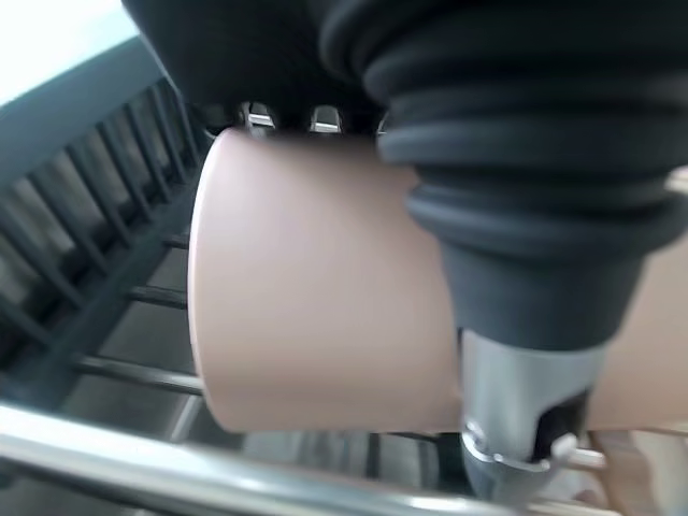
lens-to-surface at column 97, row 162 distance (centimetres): 11.8
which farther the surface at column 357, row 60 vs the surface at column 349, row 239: surface at column 349, row 239
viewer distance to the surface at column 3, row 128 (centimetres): 8.4
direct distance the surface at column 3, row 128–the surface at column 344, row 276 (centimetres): 9.5
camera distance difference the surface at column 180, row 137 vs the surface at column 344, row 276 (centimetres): 8.7
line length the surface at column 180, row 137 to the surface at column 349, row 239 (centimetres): 13.2
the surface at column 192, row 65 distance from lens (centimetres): 6.4
